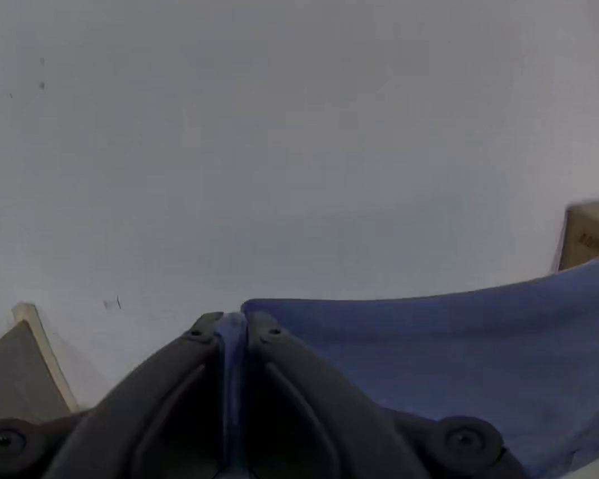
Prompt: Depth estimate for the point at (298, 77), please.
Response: 55.3 cm

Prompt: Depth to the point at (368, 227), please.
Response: 66.7 cm

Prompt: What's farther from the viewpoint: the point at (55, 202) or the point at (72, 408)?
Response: the point at (72, 408)

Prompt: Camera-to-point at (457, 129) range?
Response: 62.2 cm

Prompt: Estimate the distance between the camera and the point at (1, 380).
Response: 47.3 cm

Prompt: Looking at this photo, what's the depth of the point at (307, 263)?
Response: 67.7 cm

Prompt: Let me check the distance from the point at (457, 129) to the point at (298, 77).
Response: 36.2 cm

